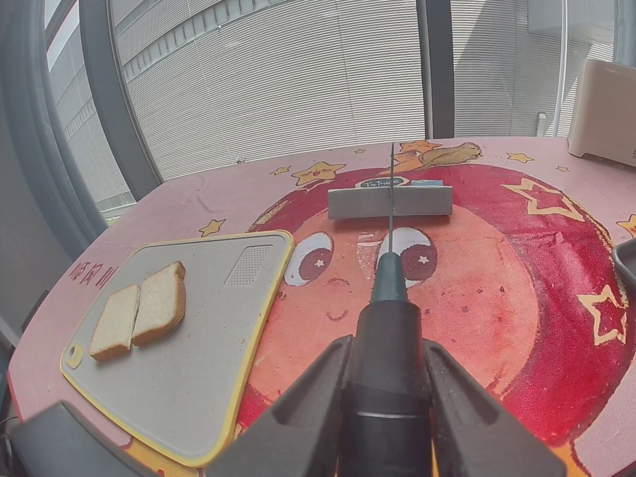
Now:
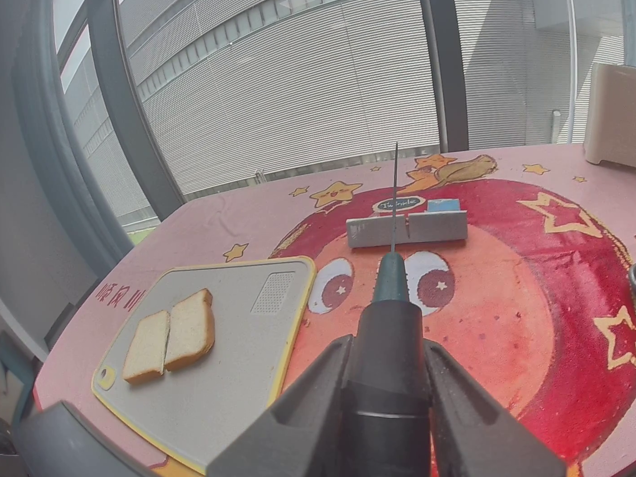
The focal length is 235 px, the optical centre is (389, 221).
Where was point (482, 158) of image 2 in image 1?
[467, 145]
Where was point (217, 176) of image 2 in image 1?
[197, 159]
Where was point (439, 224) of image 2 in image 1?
[422, 199]
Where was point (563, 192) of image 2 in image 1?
[546, 179]
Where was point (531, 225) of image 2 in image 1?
[514, 207]
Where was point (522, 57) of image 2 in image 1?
[512, 54]
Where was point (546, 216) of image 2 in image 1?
[529, 200]
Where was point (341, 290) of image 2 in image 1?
[320, 263]
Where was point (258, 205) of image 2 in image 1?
[238, 183]
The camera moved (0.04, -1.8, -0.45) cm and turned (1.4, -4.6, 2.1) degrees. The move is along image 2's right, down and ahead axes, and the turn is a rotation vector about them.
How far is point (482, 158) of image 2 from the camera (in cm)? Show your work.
Same point in image 1: (467, 145)
Lens distortion: too large to triangulate
Depth ~ 37.2 cm
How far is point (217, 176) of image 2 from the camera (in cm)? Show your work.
Same point in image 1: (197, 159)
Lens distortion: too large to triangulate
Depth ~ 95.3 cm
